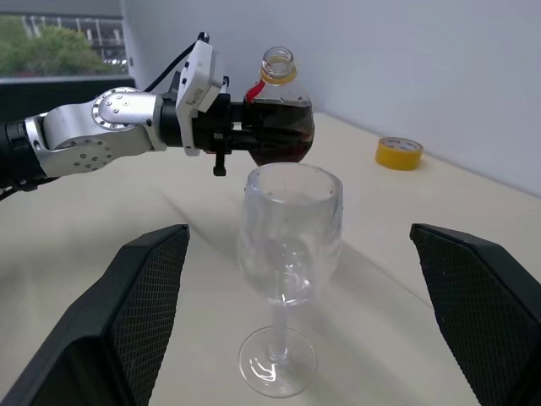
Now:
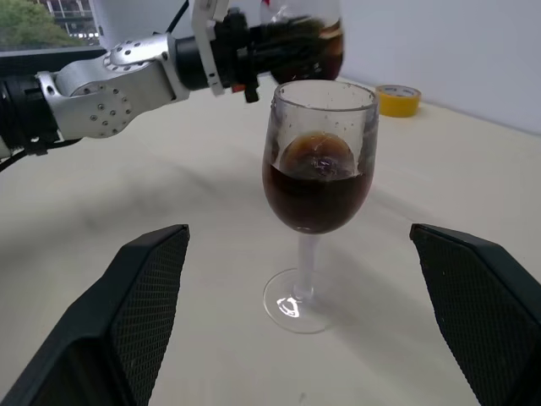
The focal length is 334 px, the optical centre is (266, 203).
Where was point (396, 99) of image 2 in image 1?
[398, 152]
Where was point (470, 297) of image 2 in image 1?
on the gripper
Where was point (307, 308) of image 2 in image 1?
[282, 370]
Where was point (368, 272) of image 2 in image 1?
[344, 337]
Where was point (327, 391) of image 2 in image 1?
out of view
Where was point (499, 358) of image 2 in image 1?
on the gripper
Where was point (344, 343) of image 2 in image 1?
out of view
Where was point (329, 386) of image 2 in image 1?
out of view
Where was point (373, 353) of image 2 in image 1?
out of view
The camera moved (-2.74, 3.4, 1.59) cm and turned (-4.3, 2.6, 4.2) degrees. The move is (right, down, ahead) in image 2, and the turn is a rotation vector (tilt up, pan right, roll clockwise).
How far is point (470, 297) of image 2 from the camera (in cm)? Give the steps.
Match in image 1: it moves with the camera, so can't triangulate
Estimated depth: about 7.5 cm
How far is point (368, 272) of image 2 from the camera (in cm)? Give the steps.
Match in image 1: (344, 337)
Lens distortion: small
With the camera's turn undone = (344, 337) rotated by (4.3, -2.6, -4.2) degrees = (335, 302)
Parallax in x = 335 - 368 = -33 px
Pixels from centre = 335 - 266 = 69 px
Depth = (focal length * move right - pixels from centre * move ahead) / parallax = (334 * (-2.74) - 69 * 1.59) / (-33) = (-915.16 - 109.71) / (-33) = -1024.87 / (-33) = 31.1 cm
